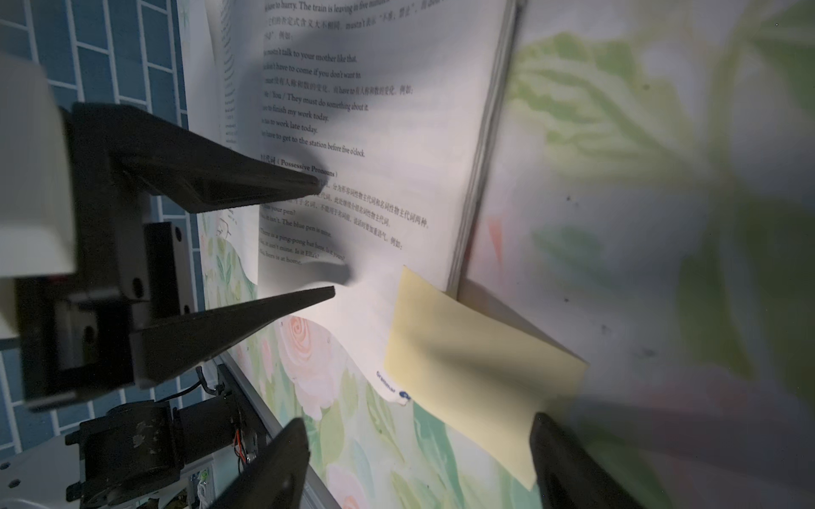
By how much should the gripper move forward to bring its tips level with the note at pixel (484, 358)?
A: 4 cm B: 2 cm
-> B
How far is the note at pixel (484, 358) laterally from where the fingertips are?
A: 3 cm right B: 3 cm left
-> A
